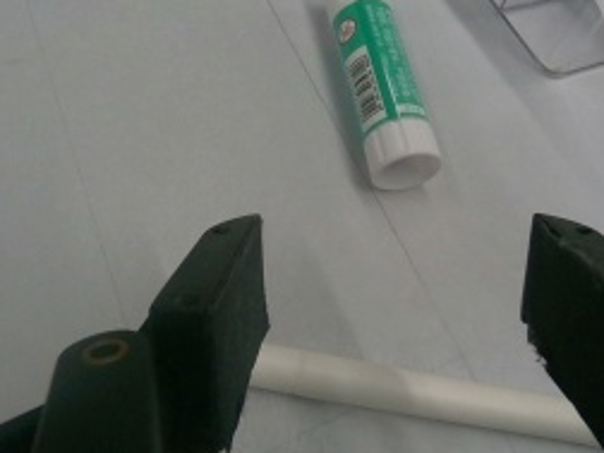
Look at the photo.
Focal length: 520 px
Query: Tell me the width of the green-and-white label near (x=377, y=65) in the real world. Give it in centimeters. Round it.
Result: 2 cm
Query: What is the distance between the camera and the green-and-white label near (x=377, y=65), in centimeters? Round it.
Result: 19 cm
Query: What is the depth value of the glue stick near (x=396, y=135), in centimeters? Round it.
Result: 17 cm
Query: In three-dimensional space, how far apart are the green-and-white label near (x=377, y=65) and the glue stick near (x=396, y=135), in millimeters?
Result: 30 mm
